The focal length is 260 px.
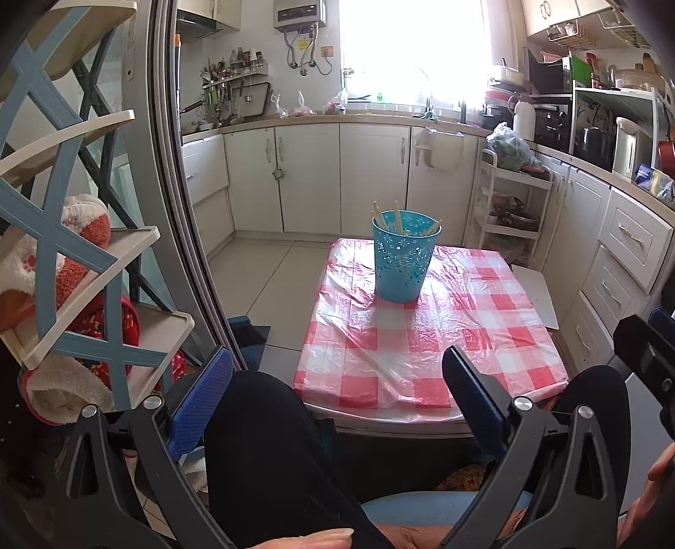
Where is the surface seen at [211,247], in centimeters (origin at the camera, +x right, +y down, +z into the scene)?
(-76.9, -16.4, 145.1)

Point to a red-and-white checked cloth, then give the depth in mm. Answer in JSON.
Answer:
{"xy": [435, 337], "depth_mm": 440}

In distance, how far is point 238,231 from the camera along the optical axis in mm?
1687

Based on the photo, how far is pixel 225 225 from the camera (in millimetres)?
1573

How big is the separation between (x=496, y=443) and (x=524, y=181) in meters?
1.27

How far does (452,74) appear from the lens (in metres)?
1.31

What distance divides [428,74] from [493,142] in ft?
2.98

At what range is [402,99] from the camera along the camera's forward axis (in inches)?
59.46

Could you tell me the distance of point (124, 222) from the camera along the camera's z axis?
28.5 cm

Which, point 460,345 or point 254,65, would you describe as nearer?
point 460,345

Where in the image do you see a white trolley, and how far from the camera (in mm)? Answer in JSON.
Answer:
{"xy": [507, 210], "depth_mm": 1077}

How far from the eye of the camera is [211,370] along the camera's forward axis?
89 mm

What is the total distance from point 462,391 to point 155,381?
1.224 feet

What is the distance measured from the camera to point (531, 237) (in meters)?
1.05

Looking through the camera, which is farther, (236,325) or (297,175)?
(297,175)

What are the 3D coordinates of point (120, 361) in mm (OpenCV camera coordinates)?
(-258, 104, 215)

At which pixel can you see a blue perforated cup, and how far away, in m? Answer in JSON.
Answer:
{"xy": [404, 255], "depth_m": 0.453}

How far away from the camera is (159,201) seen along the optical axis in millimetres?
339

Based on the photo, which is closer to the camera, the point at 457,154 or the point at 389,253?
the point at 389,253

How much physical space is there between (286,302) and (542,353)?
103.0 cm
